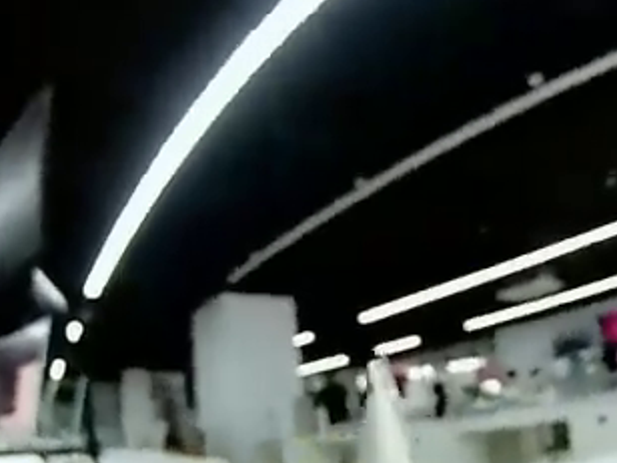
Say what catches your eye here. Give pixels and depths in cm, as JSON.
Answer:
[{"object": "white skincare tube", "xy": [383, 443], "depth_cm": 8.8}]

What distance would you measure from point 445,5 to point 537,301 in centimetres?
361.4

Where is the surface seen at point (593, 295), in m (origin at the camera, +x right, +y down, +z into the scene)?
(3.174, 0.632, 3.952)

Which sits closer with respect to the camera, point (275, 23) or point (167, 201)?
point (275, 23)

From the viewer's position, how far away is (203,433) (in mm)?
4058

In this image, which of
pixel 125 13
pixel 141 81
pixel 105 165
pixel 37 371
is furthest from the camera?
pixel 105 165

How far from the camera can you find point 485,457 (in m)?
2.414

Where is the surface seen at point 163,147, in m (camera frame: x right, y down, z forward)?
(-0.929, -0.550, 2.566)

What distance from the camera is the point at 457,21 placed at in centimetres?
214.9

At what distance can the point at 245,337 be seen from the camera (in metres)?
4.805

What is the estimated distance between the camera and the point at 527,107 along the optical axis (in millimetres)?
2452

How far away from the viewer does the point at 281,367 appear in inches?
183.12

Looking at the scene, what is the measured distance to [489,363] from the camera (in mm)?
4405

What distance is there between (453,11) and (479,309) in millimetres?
3648

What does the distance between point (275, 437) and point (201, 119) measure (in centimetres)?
326.2

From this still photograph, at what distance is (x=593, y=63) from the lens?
2.035m

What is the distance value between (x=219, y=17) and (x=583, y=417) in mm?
2892

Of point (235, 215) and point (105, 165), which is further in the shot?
point (235, 215)
